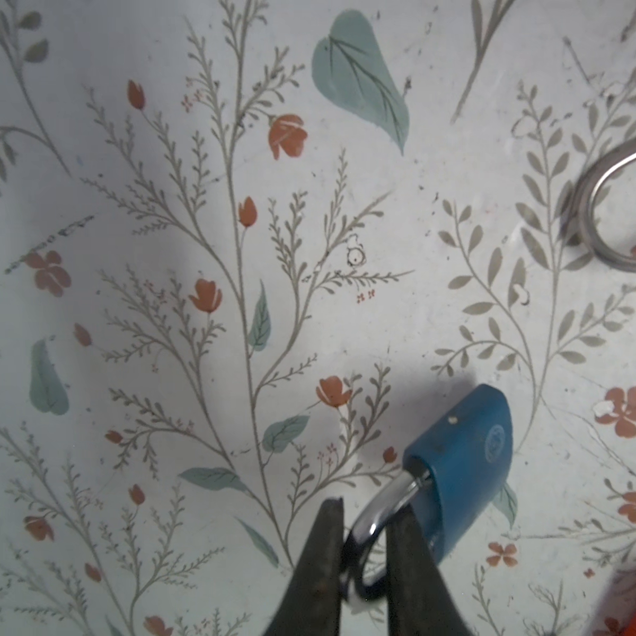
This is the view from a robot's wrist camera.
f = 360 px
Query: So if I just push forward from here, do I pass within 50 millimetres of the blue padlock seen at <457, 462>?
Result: yes
